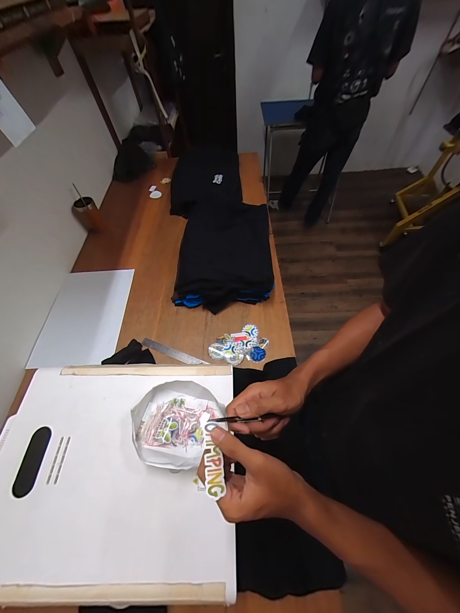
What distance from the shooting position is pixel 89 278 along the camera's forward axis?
3.153ft

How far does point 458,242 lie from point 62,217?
125.1 cm

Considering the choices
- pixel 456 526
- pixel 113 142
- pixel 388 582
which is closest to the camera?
pixel 456 526

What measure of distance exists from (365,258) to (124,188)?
190.1cm

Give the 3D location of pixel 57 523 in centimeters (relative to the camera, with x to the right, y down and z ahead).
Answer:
(-32.7, 41.1, 43.5)

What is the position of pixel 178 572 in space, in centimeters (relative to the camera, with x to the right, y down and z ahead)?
(-8.9, 45.9, 39.7)

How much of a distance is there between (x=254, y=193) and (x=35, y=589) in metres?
1.578

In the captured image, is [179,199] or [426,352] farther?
[179,199]

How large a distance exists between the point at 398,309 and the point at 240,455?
0.935ft

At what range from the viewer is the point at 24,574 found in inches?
15.71

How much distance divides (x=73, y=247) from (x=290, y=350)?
1.014 meters

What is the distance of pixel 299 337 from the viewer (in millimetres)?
1622

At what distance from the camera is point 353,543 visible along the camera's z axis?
248 mm

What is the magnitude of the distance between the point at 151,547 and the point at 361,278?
202.4cm

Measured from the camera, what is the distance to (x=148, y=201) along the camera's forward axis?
122.8 centimetres

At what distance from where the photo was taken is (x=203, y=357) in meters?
0.778

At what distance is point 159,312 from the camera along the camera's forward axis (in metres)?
0.848

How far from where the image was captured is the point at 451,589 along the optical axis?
9.40 inches

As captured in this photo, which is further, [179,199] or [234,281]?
[179,199]

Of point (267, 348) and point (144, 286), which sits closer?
point (267, 348)

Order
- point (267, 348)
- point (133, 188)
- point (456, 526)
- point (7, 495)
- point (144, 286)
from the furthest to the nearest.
1. point (133, 188)
2. point (144, 286)
3. point (267, 348)
4. point (7, 495)
5. point (456, 526)

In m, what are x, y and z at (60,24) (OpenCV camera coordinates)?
(-0.431, -0.716, 0.582)

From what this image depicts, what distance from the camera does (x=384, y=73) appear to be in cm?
143.9
